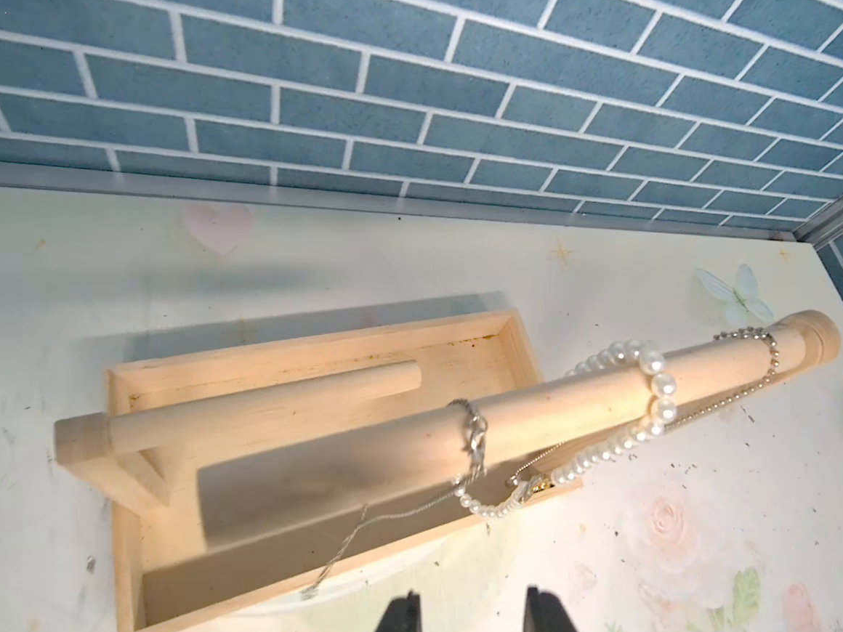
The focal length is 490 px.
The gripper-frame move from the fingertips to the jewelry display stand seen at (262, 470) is 5.2 centimeters left, 0.3 centimeters up and 3.2 centimeters forward.
